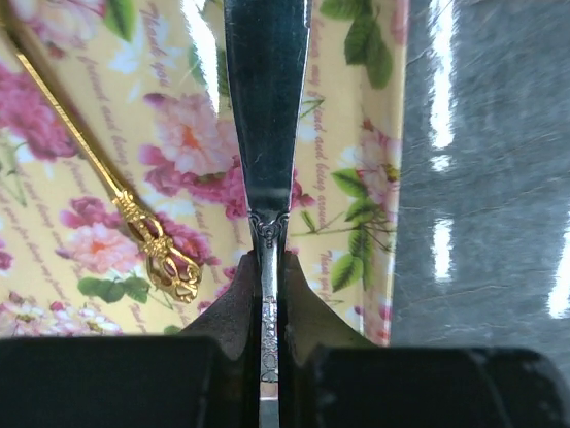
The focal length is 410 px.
Where along the depth axis is the spot at <252, 132>, counting from the camera?
It's about 110 mm away.

I'd like the distance from the camera to the spot at <511, 6>.
It's roughly 127 mm from the lens.

what depth is the spot at <450, 185> at
I'd say 167 mm.

